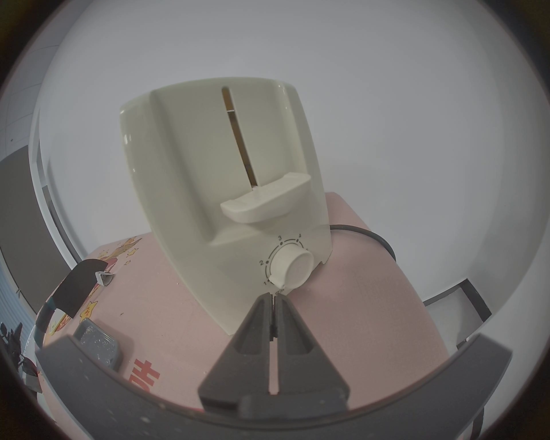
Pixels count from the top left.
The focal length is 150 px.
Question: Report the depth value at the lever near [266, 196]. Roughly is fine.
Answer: 6 cm.

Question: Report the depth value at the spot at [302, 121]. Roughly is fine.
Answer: 9 cm.

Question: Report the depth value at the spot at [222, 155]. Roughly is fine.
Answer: 7 cm.

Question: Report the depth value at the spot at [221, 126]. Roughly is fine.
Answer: 7 cm.

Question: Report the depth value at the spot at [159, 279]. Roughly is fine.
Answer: 17 cm.

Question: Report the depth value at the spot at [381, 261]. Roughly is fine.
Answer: 12 cm.

